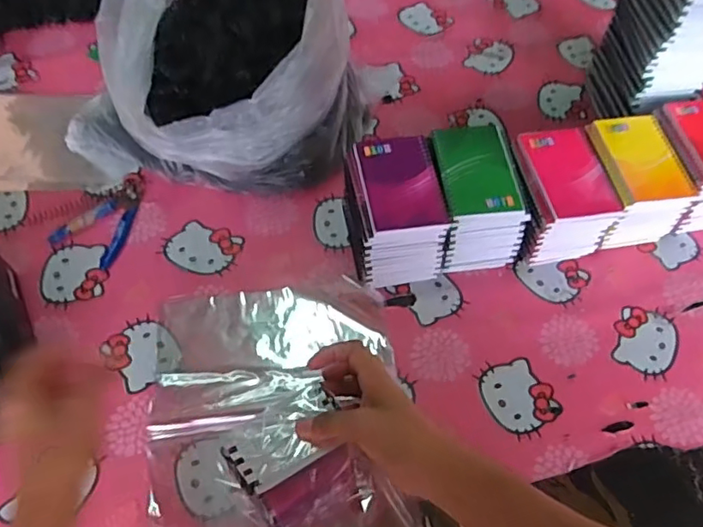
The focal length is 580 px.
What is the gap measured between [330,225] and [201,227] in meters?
0.159

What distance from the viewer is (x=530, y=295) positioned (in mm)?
680

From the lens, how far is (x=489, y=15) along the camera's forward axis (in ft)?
3.289

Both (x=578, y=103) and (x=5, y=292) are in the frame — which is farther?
(x=578, y=103)

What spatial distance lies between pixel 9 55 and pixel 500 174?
2.510 feet

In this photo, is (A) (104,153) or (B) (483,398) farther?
(A) (104,153)

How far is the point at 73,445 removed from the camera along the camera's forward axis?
0.427 meters

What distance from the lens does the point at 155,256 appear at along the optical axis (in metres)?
0.716

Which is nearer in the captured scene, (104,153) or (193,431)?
(193,431)

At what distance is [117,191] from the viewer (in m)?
0.773

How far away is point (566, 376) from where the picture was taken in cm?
62.0

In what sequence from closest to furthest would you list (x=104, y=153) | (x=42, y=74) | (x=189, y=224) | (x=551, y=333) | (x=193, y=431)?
(x=193, y=431)
(x=551, y=333)
(x=189, y=224)
(x=104, y=153)
(x=42, y=74)

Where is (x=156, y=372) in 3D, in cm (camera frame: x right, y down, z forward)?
(-20.6, 11.9, 62.5)

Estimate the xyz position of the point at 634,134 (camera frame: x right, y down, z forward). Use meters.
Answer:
(0.350, -0.155, 0.709)

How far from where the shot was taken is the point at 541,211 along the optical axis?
2.119 ft

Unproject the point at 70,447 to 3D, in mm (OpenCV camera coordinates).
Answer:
(-202, 136, 425)

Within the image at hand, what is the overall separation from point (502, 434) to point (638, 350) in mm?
196

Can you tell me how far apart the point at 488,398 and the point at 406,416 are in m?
0.222

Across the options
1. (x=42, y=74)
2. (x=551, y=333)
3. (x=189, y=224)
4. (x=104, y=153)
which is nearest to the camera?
(x=551, y=333)

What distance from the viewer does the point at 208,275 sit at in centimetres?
69.8

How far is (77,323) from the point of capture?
66.5 cm

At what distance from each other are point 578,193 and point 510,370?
0.706 feet

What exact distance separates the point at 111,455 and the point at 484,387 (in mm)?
388
